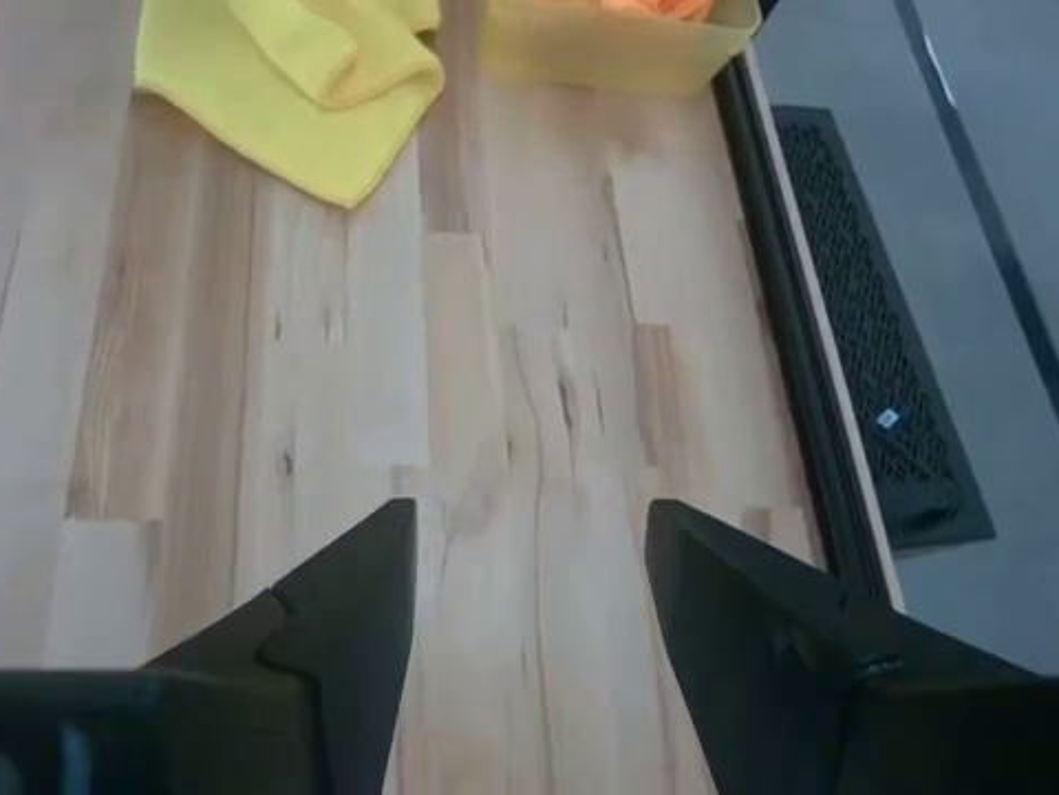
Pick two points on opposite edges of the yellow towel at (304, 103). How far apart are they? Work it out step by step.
Physical span ≈ 16.0 cm
Edges: (173, 103), (431, 103)
Span in the image = 431 - 173 = 258 px
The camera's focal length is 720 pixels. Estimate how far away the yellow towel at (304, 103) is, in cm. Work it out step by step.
Depth = focal length * physical span / span in the image = 720 * 16.0 / 258 = 44.7 cm
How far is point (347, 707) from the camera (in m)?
0.068
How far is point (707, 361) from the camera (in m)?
0.443
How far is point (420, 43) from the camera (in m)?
0.473
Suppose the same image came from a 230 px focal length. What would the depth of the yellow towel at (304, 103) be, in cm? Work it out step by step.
Depth = focal length * physical span / span in the image = 230 * 16.0 / 258 = 14.3 cm
